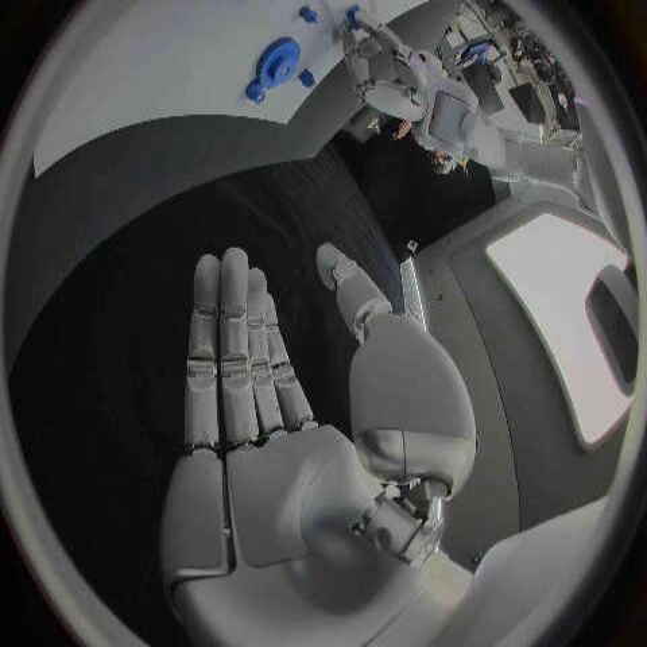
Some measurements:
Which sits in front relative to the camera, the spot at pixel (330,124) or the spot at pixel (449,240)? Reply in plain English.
That's the spot at pixel (330,124).
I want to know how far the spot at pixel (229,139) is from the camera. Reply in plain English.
Roughly 0.21 m.
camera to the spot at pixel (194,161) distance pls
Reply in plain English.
Close to 0.19 m.
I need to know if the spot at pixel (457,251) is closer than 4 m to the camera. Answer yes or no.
Yes
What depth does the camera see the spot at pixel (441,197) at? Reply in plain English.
Its depth is about 1.82 m.
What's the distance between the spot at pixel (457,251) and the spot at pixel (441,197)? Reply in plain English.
About 0.60 m, straight-line.
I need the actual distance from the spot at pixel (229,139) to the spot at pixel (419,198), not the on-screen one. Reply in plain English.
~2.49 m
